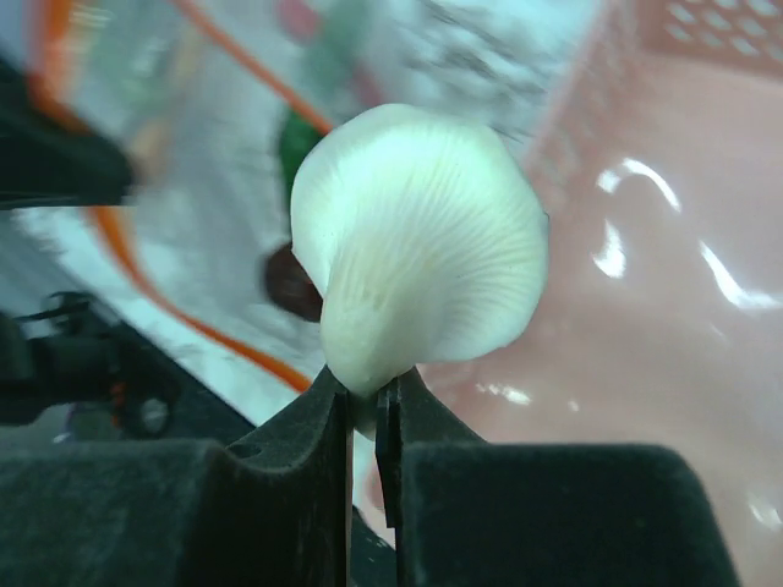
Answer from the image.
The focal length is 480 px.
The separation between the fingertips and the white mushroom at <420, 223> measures 2.4 in.
